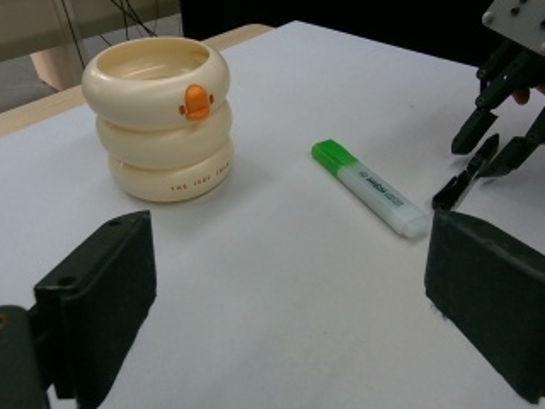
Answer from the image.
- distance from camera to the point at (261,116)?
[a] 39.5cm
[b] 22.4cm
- [a] 39.5cm
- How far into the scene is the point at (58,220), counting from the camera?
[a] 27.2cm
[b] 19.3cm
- [a] 27.2cm
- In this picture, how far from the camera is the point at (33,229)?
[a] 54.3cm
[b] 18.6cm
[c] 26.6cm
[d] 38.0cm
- [c] 26.6cm
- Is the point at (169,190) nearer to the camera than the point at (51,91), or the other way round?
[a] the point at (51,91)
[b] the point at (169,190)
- [b] the point at (169,190)
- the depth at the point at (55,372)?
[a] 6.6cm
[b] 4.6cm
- [a] 6.6cm
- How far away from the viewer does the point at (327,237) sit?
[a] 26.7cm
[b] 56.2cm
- [a] 26.7cm
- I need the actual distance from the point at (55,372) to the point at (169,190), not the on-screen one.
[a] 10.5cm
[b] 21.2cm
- [b] 21.2cm
